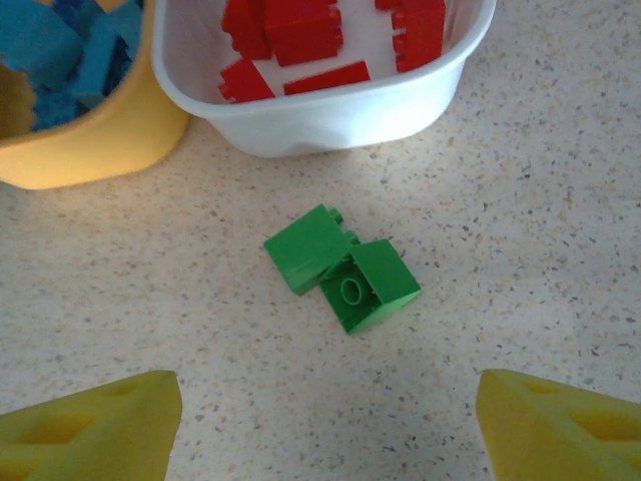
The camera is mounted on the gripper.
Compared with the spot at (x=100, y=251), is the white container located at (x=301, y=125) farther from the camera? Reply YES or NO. NO
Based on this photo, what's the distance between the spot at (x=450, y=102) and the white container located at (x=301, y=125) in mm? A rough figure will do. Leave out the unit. 96
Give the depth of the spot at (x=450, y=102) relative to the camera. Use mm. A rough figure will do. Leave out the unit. 227
